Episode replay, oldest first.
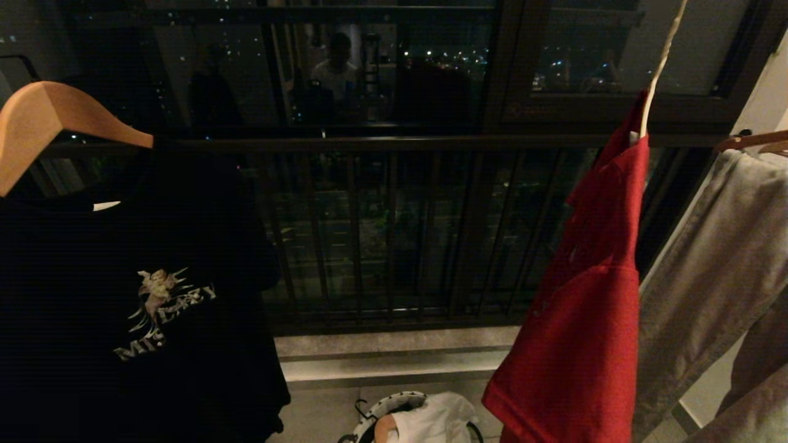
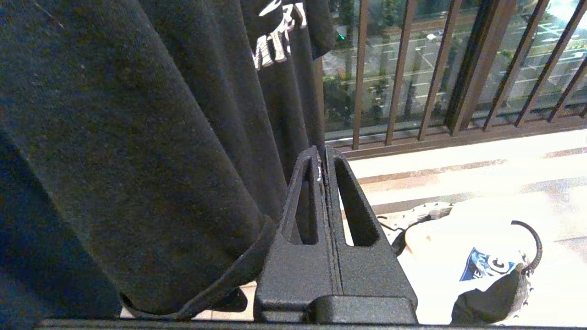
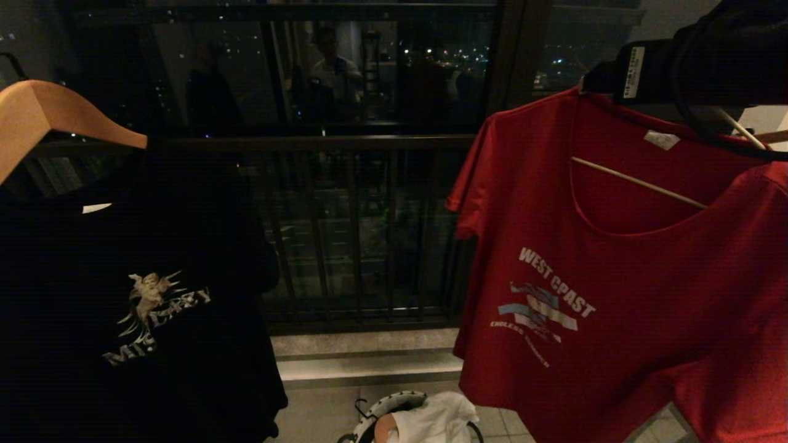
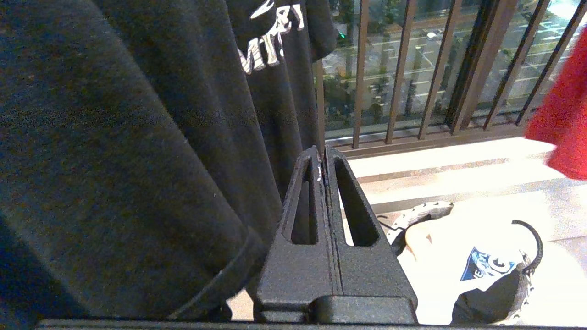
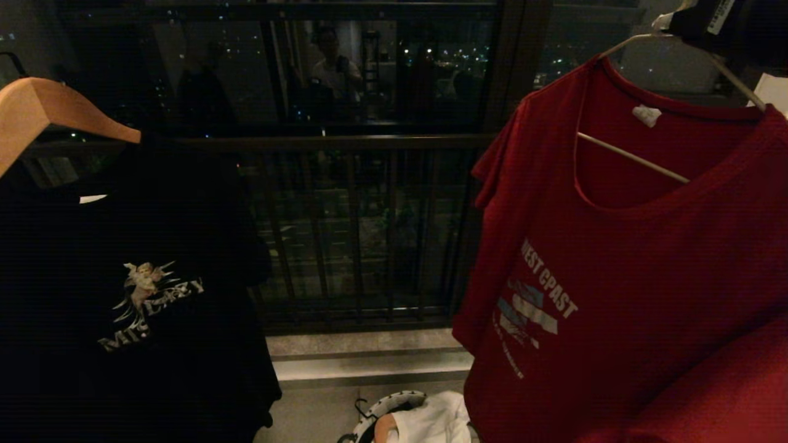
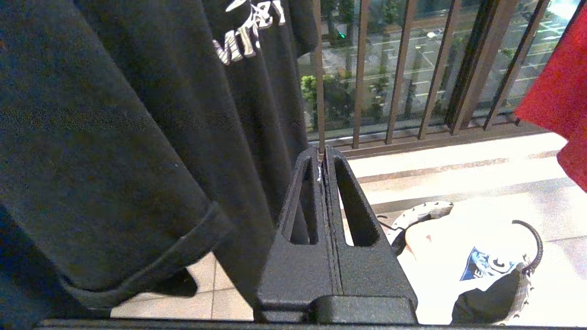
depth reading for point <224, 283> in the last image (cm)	110.1
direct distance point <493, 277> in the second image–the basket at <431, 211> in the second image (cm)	23.3
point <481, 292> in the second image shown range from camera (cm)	75.5
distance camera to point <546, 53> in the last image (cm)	99.0
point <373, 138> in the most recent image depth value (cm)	116.3
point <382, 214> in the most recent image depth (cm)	124.7
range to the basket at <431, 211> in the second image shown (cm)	91.8
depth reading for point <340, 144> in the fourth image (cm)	117.4
